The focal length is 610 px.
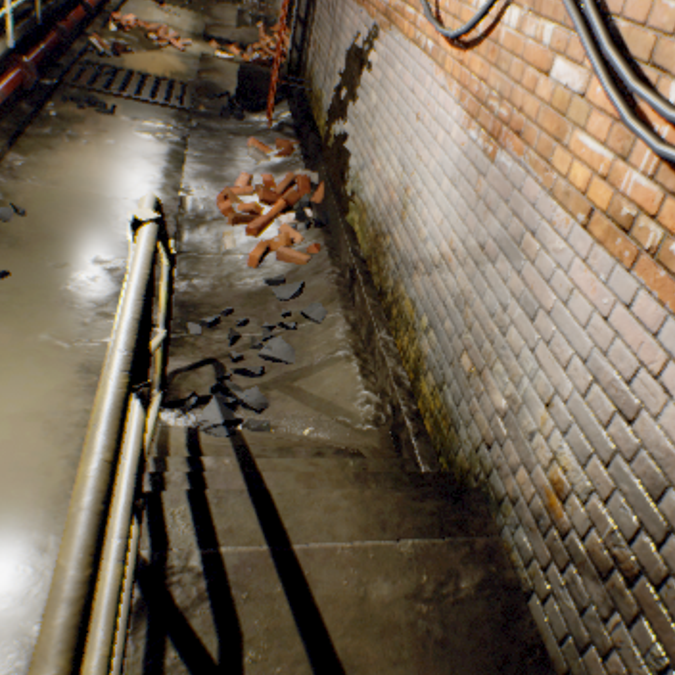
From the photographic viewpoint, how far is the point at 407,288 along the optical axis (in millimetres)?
3971

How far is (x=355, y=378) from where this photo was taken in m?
4.14

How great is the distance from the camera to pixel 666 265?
166cm

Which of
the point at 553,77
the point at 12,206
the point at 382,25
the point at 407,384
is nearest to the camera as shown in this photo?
the point at 553,77

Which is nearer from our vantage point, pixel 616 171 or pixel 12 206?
pixel 616 171

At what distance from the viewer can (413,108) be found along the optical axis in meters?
4.12

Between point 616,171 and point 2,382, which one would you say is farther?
point 2,382

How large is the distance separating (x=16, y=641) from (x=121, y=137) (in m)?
6.43

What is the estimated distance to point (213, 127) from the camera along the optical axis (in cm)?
867

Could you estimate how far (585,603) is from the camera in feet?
6.33

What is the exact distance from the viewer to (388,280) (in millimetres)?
4399

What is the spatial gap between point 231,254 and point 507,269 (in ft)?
11.9

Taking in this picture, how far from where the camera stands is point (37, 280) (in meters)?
5.17

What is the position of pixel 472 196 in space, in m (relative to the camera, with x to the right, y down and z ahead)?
(0.70, -0.72, 3.06)

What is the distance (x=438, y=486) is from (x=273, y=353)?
1939 millimetres

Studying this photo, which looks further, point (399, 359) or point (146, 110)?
point (146, 110)

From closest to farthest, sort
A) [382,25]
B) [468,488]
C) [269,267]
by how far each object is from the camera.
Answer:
[468,488], [382,25], [269,267]

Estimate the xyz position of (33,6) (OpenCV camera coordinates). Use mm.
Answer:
(-3553, -3973, 8119)

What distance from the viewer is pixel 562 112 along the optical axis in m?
2.25

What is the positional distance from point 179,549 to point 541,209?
6.09 ft

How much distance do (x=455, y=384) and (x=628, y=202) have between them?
57.8 inches

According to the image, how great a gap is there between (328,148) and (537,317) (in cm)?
492

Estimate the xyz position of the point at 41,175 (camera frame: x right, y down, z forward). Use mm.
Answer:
(-2860, -1606, 6681)
